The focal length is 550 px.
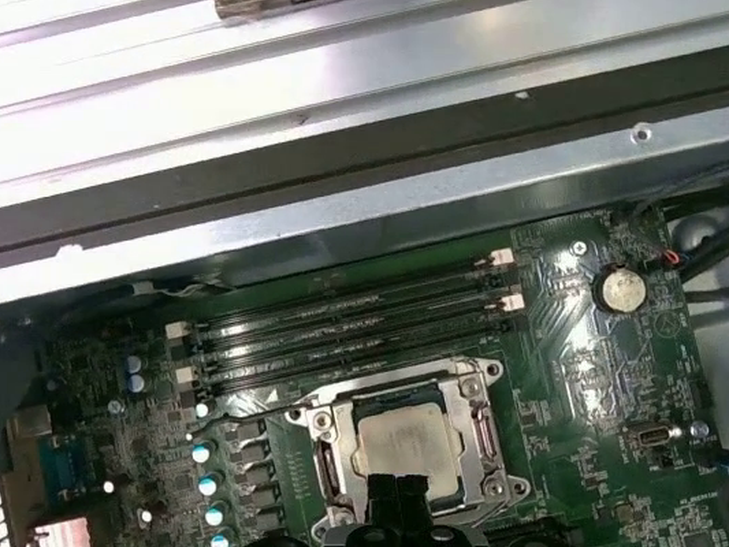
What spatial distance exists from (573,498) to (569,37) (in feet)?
0.760

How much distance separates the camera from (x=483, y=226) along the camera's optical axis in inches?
9.50

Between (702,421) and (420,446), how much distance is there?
0.131m

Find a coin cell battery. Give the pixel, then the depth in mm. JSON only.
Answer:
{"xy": [618, 289], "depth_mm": 247}

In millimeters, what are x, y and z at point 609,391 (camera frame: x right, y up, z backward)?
(114, -55, -249)

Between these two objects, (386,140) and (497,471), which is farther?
(497,471)

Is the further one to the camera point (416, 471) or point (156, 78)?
point (156, 78)

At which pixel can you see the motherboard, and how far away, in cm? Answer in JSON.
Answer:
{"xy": [573, 394], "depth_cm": 24.9}

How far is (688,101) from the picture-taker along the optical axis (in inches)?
4.23

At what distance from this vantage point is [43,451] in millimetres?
239

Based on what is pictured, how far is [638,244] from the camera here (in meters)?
0.254

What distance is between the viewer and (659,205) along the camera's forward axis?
255mm

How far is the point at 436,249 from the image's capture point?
0.253m

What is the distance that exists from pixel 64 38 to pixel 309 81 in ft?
0.439

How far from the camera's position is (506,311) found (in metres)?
0.237

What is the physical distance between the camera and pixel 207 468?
0.816ft

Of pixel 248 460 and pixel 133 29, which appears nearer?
pixel 248 460

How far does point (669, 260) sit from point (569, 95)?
0.525ft

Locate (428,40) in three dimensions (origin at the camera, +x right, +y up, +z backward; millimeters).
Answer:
(34, 123, -289)
